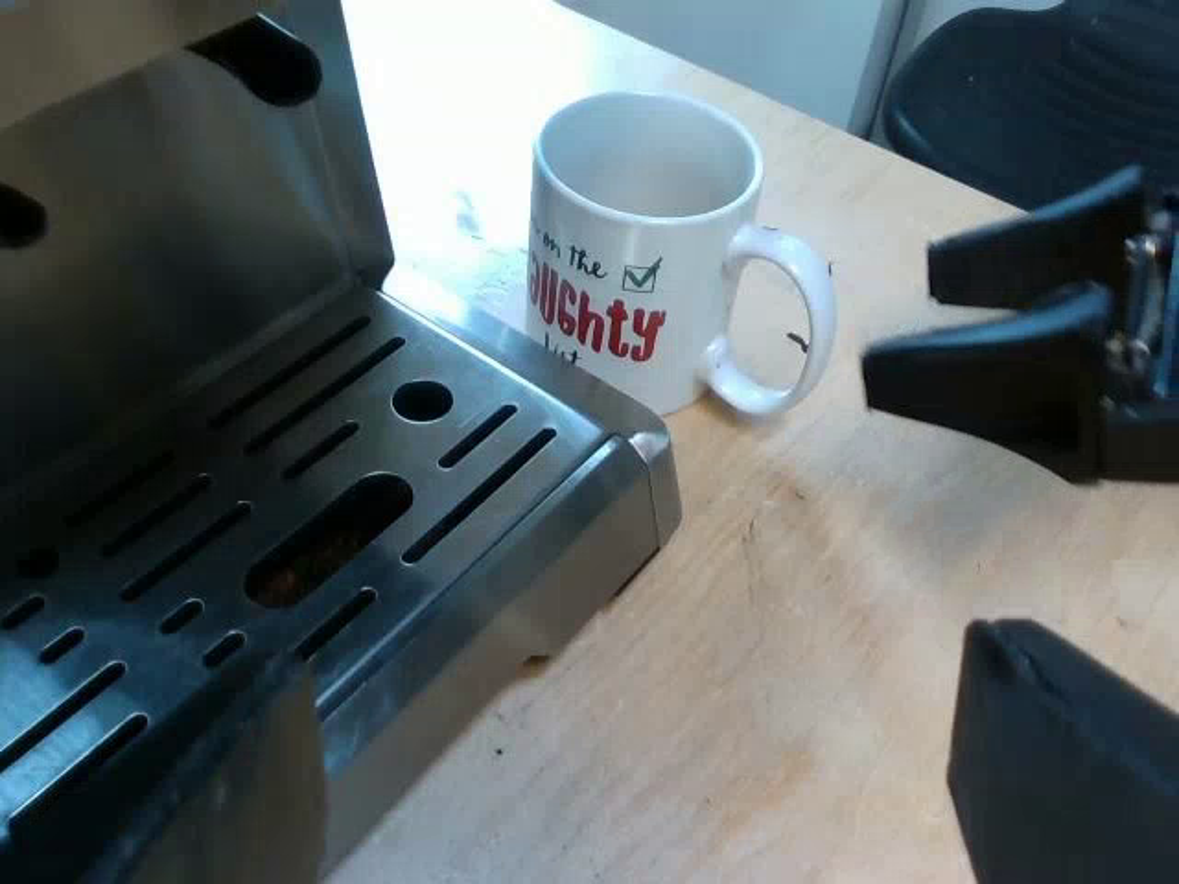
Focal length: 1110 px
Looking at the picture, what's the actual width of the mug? 103 mm.
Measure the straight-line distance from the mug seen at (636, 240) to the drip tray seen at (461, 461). 95 mm.
